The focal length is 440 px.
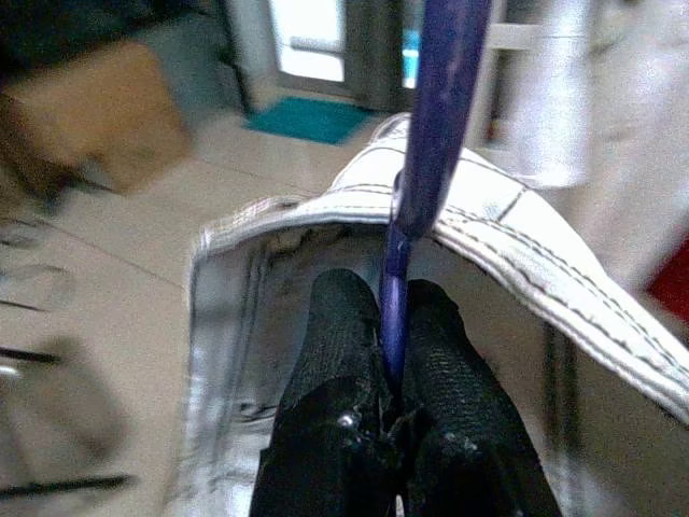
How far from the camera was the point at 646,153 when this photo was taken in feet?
1.851

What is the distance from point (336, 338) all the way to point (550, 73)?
609 millimetres

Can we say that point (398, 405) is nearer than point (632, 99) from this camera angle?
Yes

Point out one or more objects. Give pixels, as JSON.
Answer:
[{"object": "purple hanger", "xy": [431, 140]}]

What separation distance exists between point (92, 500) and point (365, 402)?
38.52 inches

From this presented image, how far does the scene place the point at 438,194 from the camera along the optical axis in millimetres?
66

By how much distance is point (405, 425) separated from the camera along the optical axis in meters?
0.063

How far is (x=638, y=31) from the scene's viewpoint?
51.2 centimetres

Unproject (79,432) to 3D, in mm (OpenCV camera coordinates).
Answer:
(-544, 367, 889)

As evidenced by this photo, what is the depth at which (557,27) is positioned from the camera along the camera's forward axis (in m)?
0.542

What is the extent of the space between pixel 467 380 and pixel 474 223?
3.3 cm

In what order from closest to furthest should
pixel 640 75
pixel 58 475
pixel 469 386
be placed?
pixel 469 386 < pixel 640 75 < pixel 58 475

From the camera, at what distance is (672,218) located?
0.572m

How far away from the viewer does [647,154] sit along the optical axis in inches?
22.24

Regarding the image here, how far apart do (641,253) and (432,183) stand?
70.9 cm

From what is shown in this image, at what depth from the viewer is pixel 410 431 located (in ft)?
0.203

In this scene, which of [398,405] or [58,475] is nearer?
[398,405]

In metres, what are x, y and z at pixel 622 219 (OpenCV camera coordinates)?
(0.409, -0.051, 0.633)
